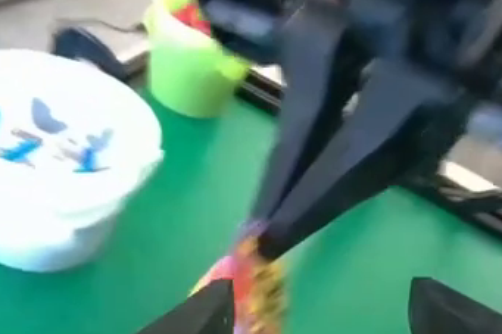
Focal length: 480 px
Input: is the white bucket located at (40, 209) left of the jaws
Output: Yes
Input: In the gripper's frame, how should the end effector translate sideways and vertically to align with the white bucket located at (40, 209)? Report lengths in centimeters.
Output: left 17, down 5
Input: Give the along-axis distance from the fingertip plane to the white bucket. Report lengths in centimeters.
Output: 20
